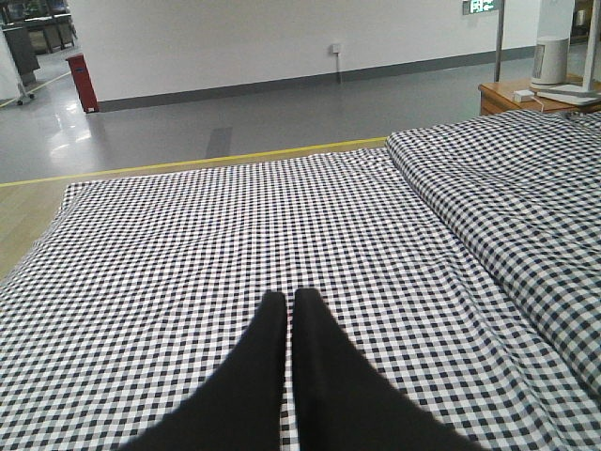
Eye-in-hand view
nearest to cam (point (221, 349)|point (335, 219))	point (221, 349)
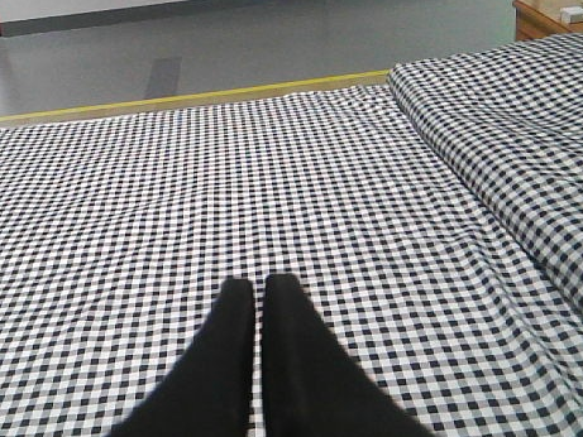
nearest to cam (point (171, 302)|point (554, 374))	point (554, 374)
